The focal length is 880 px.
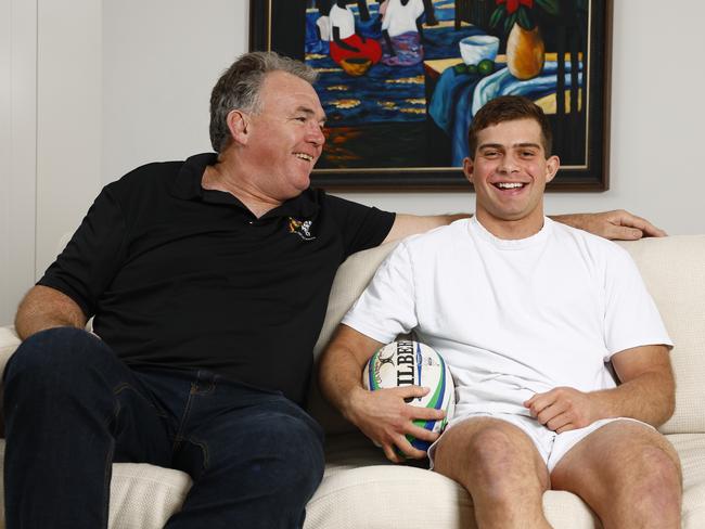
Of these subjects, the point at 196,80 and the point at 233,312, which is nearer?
the point at 233,312

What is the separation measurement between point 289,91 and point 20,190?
123 cm

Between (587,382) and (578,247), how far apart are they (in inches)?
13.5

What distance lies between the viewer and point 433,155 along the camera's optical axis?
10.6 ft

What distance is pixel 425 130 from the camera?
10.6ft

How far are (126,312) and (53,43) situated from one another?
151 cm

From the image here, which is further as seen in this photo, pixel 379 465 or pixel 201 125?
pixel 201 125

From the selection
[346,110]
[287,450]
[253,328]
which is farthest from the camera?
[346,110]

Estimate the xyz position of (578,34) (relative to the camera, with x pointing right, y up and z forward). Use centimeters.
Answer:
(79, 80, 307)

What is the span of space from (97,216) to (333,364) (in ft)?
2.27

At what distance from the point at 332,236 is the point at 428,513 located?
0.84 meters

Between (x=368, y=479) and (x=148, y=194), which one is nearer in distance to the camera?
(x=368, y=479)

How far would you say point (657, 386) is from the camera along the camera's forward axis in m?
1.95

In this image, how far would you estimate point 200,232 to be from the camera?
2.15 metres

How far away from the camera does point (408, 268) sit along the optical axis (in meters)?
2.13

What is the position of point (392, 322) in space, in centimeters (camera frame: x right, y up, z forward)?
(9, -14, 209)

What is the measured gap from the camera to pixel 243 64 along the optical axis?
8.02ft

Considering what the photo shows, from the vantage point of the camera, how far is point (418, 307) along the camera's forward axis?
210cm

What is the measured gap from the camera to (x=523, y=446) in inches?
65.7

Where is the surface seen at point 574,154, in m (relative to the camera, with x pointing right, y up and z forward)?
(0.77, 0.38, 3.09)

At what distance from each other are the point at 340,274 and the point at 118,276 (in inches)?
22.9

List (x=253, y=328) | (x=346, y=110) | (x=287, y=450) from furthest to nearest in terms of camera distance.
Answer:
(x=346, y=110) > (x=253, y=328) > (x=287, y=450)

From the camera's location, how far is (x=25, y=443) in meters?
1.50
